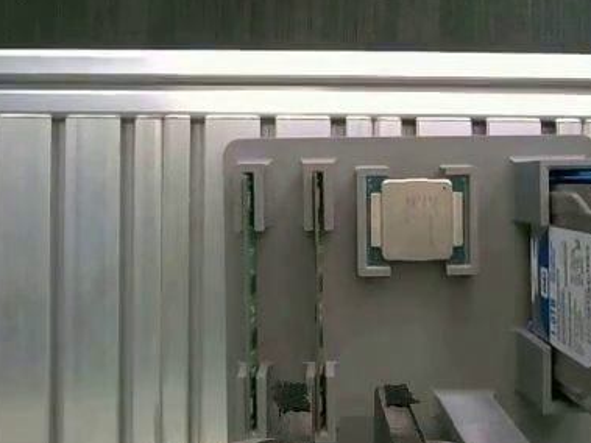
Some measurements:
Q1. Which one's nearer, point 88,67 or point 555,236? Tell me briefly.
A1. Point 555,236, by the look of it.

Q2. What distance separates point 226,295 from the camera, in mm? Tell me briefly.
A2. About 347 mm from the camera.

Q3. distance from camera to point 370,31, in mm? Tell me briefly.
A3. Close to 1161 mm.

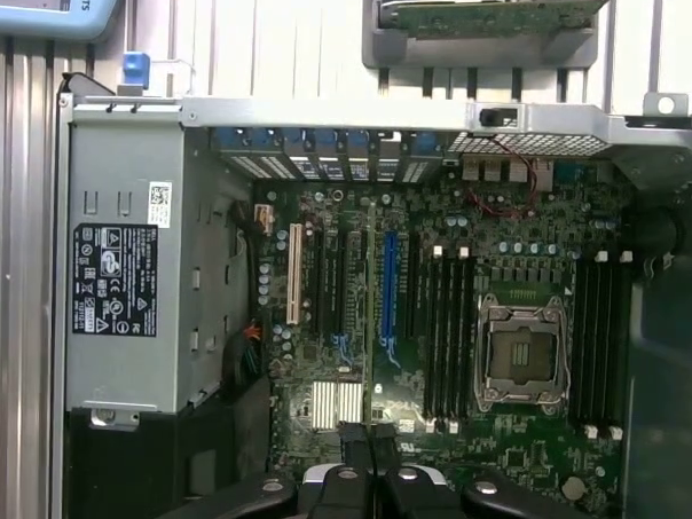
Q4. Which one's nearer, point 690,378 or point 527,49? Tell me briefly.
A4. Point 690,378, by the look of it.

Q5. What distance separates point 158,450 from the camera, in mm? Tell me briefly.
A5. About 253 mm from the camera.

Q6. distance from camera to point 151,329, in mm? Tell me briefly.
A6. Close to 255 mm.

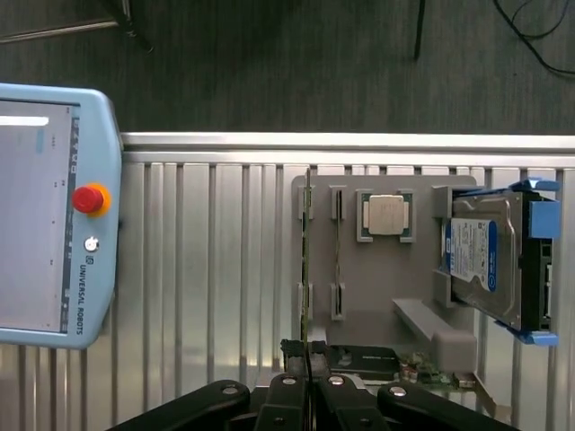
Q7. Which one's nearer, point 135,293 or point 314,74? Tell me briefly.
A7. Point 135,293, by the look of it.

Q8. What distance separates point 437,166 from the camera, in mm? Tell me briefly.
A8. About 407 mm from the camera.

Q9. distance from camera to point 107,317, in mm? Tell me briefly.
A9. Close to 430 mm.

